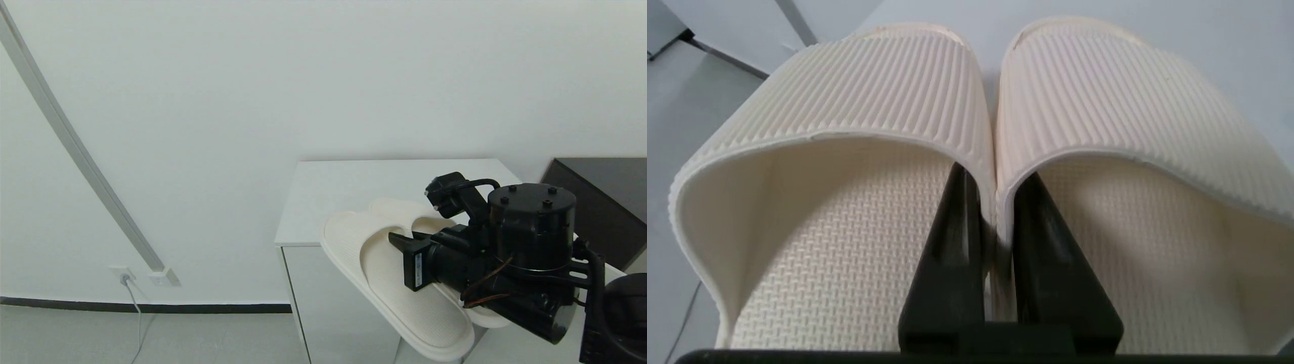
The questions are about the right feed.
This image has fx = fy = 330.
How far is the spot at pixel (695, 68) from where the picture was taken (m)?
The spot at pixel (695, 68) sits about 1.674 metres away.
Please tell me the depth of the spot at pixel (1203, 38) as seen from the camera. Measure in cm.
25.6 centimetres from the camera.
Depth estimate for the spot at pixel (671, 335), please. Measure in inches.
Roughly 44.5 inches.
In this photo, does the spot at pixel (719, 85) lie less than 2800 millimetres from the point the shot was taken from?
Yes
